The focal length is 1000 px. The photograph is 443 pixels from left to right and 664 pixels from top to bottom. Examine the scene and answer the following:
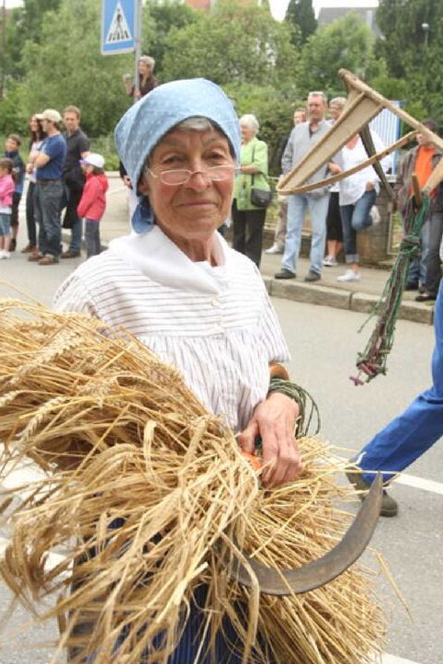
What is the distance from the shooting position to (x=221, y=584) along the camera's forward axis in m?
1.63

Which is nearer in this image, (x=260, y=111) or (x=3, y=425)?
(x=3, y=425)

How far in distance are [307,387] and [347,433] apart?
999mm

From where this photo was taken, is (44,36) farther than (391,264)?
Yes

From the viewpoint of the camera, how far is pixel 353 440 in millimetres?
5647

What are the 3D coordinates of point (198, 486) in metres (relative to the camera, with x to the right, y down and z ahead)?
(-0.04, 0.25, 1.61)

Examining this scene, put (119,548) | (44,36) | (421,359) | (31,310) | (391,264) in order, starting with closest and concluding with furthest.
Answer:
(119,548)
(31,310)
(421,359)
(391,264)
(44,36)

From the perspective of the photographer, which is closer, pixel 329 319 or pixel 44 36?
pixel 329 319

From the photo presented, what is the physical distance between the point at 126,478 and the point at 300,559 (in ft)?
1.35

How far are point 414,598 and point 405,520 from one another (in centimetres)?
78

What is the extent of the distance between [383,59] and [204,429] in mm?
70220

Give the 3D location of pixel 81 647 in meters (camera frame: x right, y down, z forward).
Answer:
(-0.22, 0.50, 1.58)

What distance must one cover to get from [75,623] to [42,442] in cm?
32

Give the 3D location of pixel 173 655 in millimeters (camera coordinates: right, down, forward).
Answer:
(-85, 568, 1758)

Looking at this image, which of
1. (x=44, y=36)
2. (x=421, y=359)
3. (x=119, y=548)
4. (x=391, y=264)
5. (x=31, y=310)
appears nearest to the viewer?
(x=119, y=548)

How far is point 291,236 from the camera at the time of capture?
1035 cm

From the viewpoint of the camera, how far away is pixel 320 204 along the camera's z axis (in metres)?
10.1

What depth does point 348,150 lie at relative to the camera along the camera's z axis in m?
9.91

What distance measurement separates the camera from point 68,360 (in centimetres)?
175

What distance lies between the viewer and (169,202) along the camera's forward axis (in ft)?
6.57

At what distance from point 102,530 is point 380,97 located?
75.5 inches

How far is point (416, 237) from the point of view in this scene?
4025 mm

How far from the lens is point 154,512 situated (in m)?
1.55
